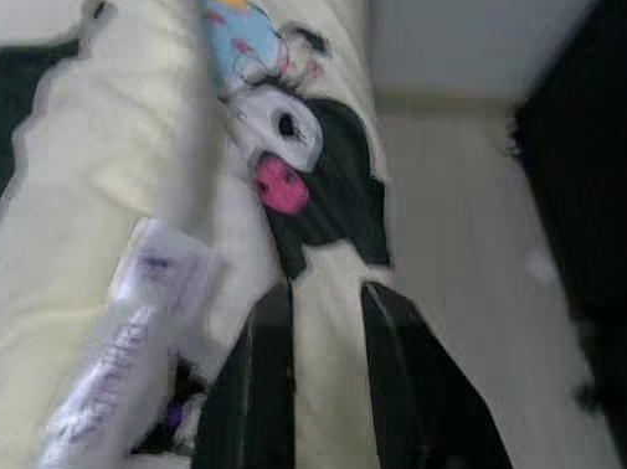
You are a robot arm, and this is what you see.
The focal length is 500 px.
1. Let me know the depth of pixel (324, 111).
14.7 in
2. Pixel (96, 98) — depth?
10.2 in
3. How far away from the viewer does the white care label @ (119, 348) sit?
7.0 in
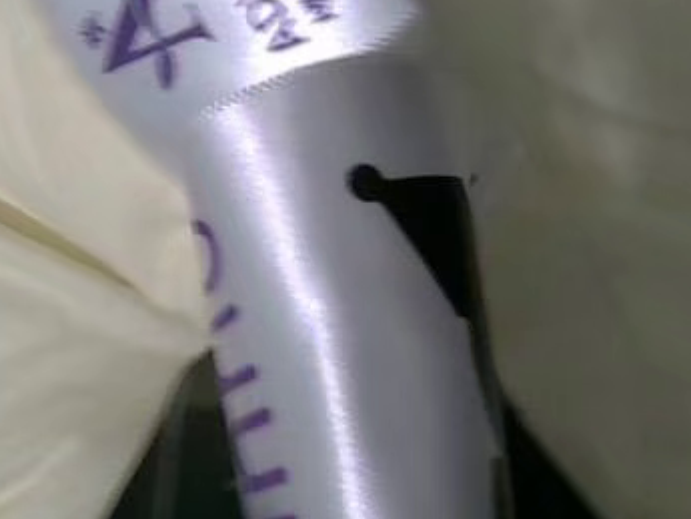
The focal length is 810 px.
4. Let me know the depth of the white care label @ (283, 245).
2.6 in
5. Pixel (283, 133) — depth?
2.6 in
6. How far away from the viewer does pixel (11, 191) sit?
4.1 in
